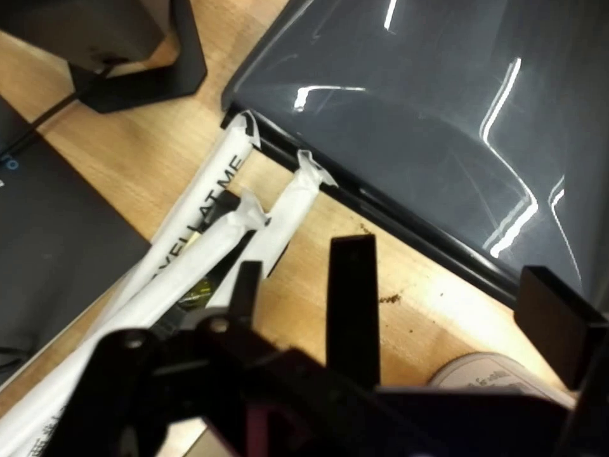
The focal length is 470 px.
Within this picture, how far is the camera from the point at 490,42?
9.57 inches

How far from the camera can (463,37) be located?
24.1 cm

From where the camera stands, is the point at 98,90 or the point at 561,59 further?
the point at 561,59

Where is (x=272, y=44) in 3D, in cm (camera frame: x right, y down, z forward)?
(-1.6, -9.0, 22.8)

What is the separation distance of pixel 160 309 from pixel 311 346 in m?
0.085

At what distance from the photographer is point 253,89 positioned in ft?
0.755

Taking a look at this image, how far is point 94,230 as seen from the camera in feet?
0.749

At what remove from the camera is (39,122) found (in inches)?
8.58

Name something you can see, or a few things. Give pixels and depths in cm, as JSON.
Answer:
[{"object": "black box", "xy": [7, 221], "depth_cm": 21.7}, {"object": "dark grey dustpan", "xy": [402, 132], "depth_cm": 24.0}]

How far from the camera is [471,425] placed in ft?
0.278

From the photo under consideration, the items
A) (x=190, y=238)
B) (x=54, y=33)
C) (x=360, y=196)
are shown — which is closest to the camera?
(x=54, y=33)

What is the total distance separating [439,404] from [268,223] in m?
0.122

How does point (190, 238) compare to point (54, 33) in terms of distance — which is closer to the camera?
point (54, 33)

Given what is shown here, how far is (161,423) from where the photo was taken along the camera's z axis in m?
0.111

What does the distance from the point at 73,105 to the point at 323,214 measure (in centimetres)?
13.6

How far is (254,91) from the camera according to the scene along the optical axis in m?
0.230

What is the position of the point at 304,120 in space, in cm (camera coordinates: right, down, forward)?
(0.0, -5.4, 23.5)

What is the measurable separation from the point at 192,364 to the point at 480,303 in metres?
0.195
